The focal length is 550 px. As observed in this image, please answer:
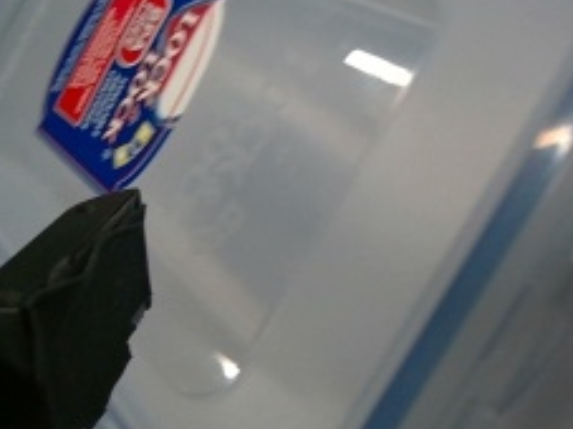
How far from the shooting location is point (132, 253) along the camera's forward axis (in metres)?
0.09

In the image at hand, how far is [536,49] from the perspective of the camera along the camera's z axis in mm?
132

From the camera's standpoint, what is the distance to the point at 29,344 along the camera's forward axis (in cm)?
6.5

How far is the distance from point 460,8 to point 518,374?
0.328ft

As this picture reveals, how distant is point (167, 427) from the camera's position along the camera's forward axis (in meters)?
0.18

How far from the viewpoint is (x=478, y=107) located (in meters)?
0.14

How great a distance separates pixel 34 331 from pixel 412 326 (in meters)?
0.10

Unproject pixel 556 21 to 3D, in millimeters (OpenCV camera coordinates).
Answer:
(67, -48, 129)

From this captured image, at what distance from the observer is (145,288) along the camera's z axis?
9.5cm

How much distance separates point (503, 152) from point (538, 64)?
2.4cm

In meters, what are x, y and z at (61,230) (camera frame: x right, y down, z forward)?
(-0.032, 0.002, 0.082)

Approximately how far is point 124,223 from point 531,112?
0.318 ft

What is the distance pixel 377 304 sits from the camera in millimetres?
148

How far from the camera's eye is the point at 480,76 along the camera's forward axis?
14.2 cm

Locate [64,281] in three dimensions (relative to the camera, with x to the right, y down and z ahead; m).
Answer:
(-0.028, 0.008, 0.071)

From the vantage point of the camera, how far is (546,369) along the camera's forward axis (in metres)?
0.12
